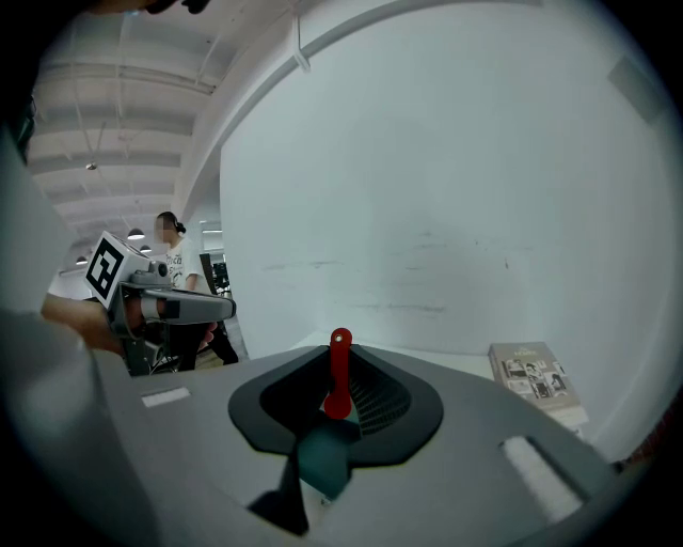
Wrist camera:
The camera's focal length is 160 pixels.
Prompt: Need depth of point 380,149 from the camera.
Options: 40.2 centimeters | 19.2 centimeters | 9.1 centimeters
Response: 40.2 centimeters

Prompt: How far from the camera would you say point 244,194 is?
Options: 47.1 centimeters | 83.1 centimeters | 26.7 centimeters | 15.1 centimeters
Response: 83.1 centimeters

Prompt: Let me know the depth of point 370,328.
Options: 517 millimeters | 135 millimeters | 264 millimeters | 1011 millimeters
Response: 517 millimeters

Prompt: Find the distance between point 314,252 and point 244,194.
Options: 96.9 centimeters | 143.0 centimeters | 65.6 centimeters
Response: 65.6 centimeters

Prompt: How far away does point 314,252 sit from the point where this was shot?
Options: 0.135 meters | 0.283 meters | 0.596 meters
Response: 0.596 meters

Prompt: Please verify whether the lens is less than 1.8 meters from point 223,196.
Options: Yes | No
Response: Yes

